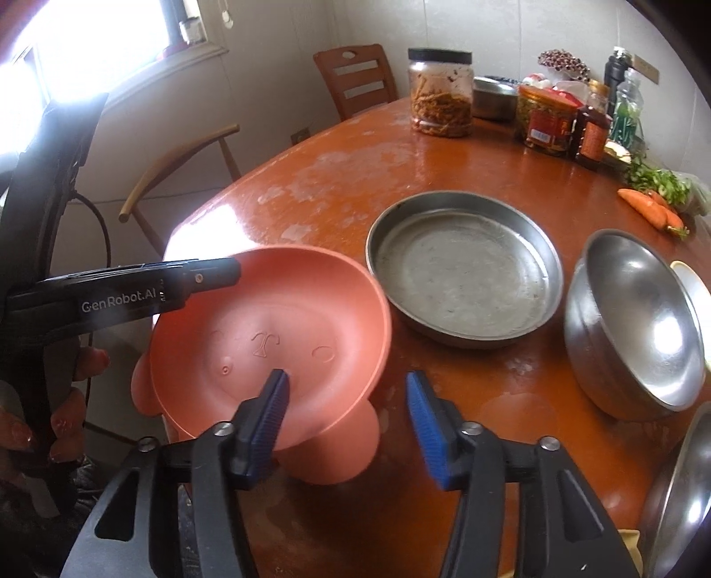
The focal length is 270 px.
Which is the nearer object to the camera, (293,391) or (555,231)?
(293,391)

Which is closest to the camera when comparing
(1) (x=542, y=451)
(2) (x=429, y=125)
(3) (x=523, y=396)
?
(1) (x=542, y=451)

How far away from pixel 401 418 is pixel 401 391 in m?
0.015

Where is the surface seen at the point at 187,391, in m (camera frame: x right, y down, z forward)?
(-0.098, 0.052, 0.138)

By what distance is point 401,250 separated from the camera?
0.197 metres

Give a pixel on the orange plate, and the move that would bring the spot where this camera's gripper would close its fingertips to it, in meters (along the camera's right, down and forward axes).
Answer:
(267,329), offset (-0.055, -0.020, 0.040)

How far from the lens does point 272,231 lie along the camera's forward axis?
0.237 m

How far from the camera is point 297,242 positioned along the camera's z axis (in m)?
0.223

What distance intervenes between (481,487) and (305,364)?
11.7 centimetres

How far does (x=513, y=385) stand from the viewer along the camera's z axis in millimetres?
131

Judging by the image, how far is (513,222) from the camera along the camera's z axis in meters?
0.185

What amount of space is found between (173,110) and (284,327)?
0.956 m

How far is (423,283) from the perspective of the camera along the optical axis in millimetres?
178

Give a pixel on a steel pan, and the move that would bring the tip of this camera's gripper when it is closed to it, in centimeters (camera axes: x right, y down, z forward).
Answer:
(462, 267), offset (7.8, -6.3, 5.2)

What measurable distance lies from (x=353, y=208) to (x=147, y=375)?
0.214 metres

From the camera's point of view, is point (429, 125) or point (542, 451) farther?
point (429, 125)

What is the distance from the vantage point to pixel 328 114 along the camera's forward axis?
1.136m

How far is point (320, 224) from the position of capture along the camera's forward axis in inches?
9.15

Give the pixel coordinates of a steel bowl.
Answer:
(636, 329)

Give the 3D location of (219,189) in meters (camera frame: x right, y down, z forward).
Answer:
(-0.497, -0.434, 0.890)
